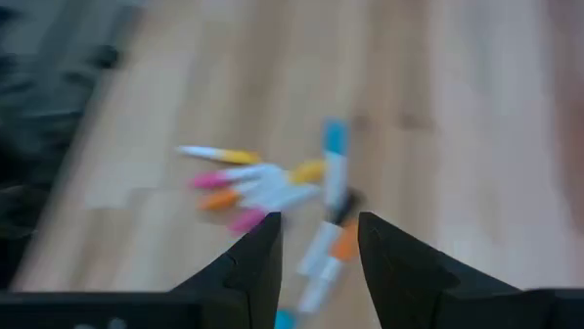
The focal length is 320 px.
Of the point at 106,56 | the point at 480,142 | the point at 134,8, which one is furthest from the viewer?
the point at 134,8

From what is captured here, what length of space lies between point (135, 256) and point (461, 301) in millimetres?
321

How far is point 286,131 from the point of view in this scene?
0.328m

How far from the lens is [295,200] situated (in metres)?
0.294

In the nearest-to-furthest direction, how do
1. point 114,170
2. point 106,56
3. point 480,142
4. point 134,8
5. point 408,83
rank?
point 480,142
point 408,83
point 114,170
point 106,56
point 134,8

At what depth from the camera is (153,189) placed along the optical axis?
333mm

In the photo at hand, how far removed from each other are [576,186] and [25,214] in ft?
1.687

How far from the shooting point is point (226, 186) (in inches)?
12.43

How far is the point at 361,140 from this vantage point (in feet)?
1.009

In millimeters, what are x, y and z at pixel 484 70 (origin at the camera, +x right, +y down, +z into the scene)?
(188, -91, 310)

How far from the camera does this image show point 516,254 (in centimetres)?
24.6

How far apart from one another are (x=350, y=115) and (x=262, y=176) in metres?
0.107

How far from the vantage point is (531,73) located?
299 mm

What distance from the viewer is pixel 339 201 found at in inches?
11.23

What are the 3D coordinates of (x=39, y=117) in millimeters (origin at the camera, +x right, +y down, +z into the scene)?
(-318, -58, 394)

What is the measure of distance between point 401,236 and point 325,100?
263mm

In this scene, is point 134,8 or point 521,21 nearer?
point 521,21

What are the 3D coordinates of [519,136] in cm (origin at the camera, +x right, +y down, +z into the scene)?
(20.1, -2.4, 27.9)

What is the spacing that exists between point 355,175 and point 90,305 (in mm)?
273

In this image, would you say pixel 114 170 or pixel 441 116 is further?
pixel 114 170

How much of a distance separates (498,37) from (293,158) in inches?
9.43

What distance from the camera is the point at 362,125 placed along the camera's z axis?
0.313 meters

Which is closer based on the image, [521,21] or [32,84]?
[521,21]
